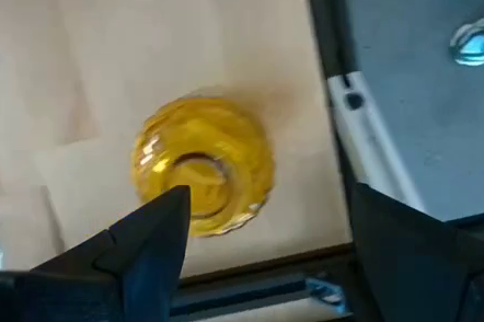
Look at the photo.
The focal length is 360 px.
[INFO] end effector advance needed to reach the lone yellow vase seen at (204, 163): 2.6 centimeters
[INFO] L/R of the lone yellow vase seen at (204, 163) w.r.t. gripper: Left
